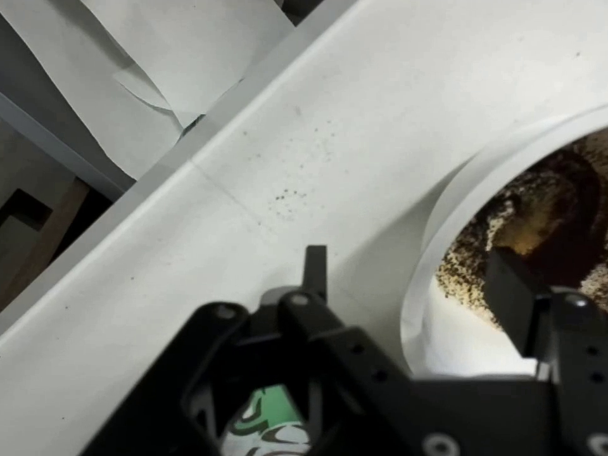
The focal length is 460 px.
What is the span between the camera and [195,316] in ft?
0.386

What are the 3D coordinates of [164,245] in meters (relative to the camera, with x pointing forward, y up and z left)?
(0.197, -0.007, 0.058)

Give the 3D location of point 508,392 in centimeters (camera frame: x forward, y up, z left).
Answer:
(9.1, -3.3, -4.1)

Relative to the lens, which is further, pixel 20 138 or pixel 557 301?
pixel 20 138

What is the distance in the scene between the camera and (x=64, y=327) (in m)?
0.213

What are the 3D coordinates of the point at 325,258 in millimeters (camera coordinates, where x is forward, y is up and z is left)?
(153, -10, -7)

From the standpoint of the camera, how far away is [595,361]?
90 millimetres

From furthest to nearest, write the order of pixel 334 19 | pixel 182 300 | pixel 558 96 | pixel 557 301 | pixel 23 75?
pixel 23 75
pixel 182 300
pixel 558 96
pixel 334 19
pixel 557 301

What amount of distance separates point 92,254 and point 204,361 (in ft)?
0.389

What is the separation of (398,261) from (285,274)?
54 mm

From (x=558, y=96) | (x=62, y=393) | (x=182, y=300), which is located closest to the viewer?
(x=558, y=96)

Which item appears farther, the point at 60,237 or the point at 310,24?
the point at 60,237

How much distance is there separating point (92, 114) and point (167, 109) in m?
0.091

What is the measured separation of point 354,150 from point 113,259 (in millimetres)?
110

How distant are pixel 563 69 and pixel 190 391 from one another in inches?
7.00

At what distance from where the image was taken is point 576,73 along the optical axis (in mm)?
180

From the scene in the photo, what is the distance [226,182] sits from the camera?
185 millimetres

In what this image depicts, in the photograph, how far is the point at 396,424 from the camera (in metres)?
0.072

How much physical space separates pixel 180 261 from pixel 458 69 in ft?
0.449

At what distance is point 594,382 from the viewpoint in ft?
0.274

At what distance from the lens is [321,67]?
0.546ft

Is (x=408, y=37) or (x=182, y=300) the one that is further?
(x=182, y=300)

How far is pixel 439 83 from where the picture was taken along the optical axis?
6.88 inches
